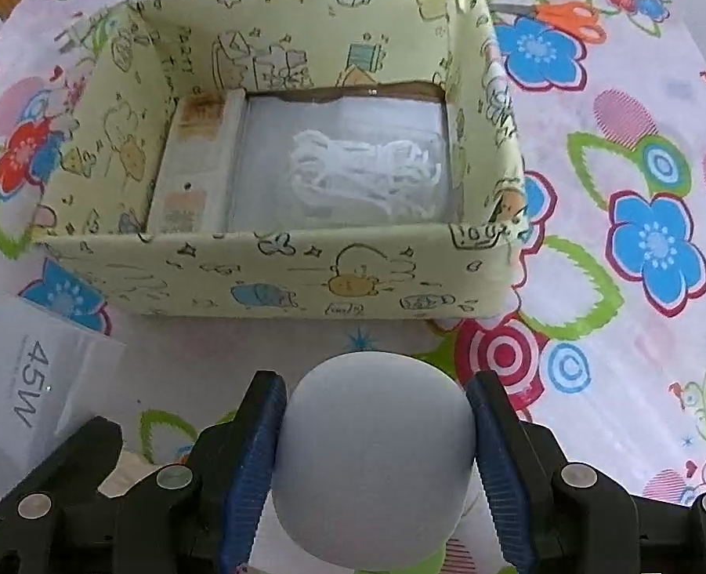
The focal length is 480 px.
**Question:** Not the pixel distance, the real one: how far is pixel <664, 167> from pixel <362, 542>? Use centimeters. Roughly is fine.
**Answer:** 31

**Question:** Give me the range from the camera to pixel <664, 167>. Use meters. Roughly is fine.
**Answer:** 0.27

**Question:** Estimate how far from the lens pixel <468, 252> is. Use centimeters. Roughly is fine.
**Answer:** 16

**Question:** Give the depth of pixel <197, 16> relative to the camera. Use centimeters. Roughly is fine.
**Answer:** 22

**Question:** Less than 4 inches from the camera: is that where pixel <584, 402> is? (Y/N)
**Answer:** N

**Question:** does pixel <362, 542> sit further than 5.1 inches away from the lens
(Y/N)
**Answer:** N

